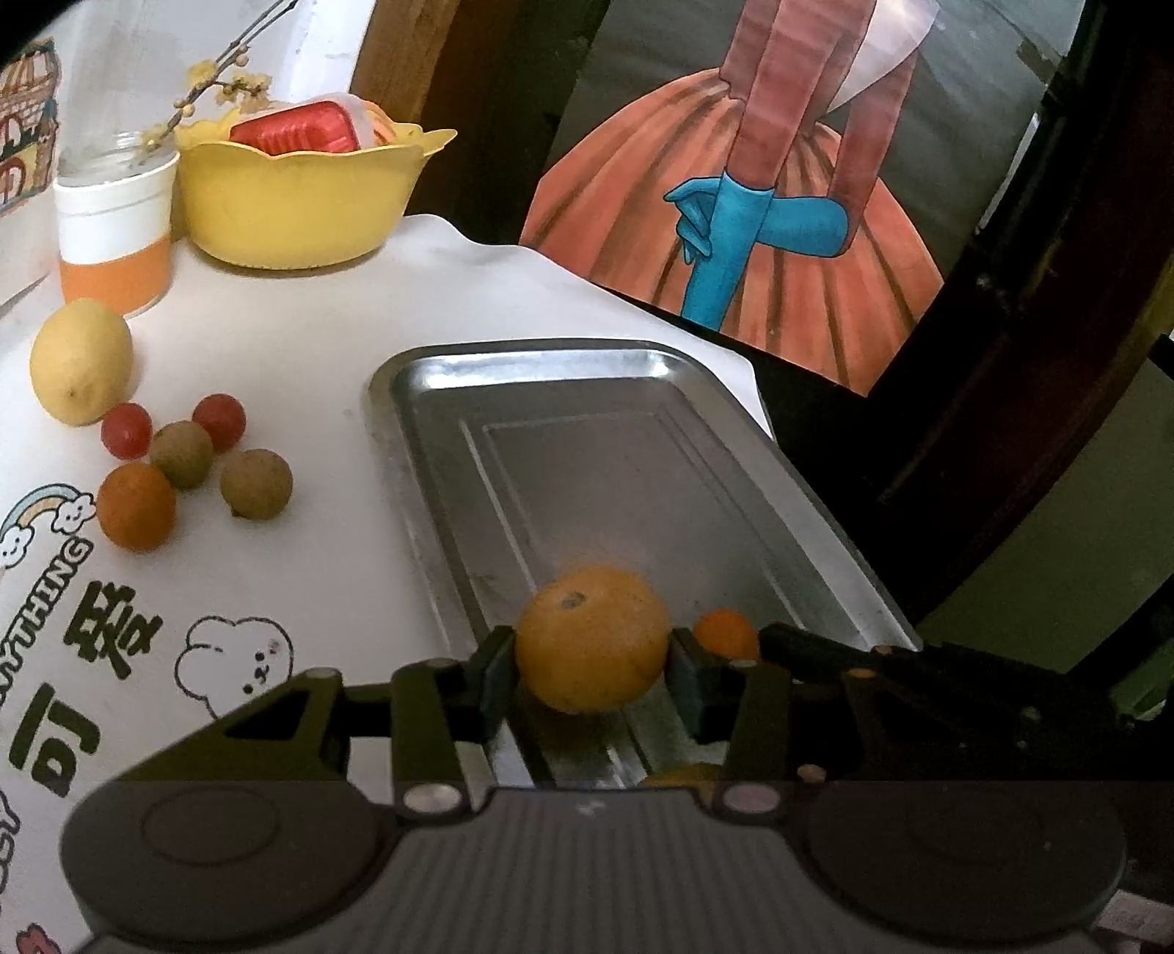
Q1. If the yellow bowl @ (301,205) were pushed sideways toward the image's nearest edge, would it go right or left?
1. left 2. right
A1. 1

Q2. Looking from the camera, where would a wedge on the yellow-orange citrus fruit @ (591,637) stop it from drifting sideways into the small orange @ (136,506), right or left?
1. right 2. left
A2. 2

Q3. From the viewpoint of someone facing the lens, which side is the yellow-orange citrus fruit @ (591,637) on when compared to the small orange @ (136,506), right or left?
1. right 2. left
A3. 2

